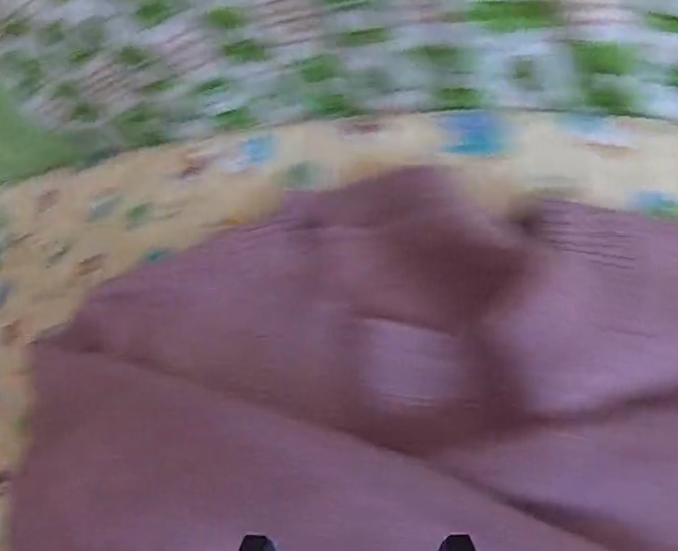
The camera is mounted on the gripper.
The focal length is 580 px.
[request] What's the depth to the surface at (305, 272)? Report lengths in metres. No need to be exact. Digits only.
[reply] 0.26
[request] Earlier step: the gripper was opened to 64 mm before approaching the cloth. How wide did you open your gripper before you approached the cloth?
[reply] 64 mm
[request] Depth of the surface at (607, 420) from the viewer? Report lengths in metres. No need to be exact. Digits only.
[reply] 0.16
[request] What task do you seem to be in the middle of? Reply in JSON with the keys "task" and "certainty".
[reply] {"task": "handling cloth, perhaps folding or spreading it out", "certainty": "low"}
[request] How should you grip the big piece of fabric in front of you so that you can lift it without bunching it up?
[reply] Pinch it gently by an edge or corner.
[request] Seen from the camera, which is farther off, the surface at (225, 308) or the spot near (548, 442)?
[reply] surface at (225, 308)
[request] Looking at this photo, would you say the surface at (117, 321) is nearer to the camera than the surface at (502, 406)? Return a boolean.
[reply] false
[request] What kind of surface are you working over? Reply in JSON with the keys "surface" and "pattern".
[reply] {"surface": "patterned fabric", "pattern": "small colourful shapes on a yellowish background"}
